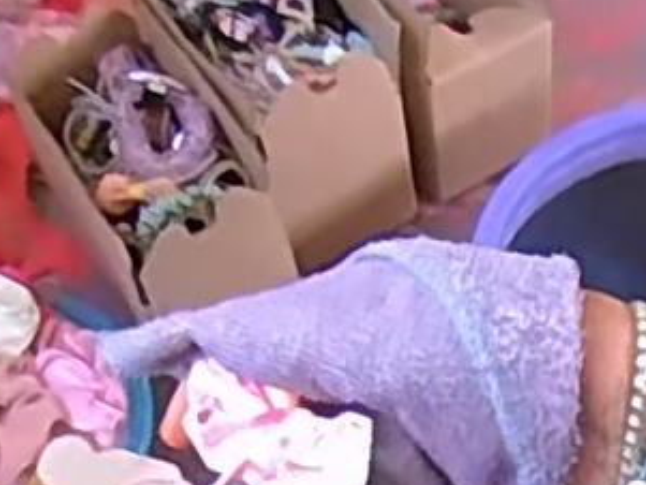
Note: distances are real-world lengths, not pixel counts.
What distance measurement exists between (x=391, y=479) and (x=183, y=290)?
468 mm

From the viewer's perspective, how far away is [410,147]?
94.6 cm

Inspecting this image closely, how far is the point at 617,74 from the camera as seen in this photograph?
1.075m

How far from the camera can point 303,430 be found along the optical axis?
1.127ft

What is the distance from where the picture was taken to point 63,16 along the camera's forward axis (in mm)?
1140

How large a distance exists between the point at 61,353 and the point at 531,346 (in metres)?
0.574

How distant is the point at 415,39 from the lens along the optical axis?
0.882m

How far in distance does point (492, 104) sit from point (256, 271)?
0.231 metres

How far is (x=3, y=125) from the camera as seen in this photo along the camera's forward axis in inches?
41.69

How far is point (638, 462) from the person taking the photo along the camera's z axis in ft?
1.103

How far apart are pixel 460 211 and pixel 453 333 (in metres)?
0.691

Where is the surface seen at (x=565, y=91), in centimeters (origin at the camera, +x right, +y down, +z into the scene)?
(19.8, -12.3, 106.6)

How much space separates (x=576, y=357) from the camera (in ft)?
1.071

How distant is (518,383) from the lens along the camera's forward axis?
1.076ft

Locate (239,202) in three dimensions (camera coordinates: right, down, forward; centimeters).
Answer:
(-5.1, -2.4, 81.8)

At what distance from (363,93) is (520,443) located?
1.902 feet

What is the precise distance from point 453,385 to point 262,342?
0.171 ft

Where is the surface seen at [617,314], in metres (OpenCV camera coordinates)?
(0.078, 0.019, 0.341)
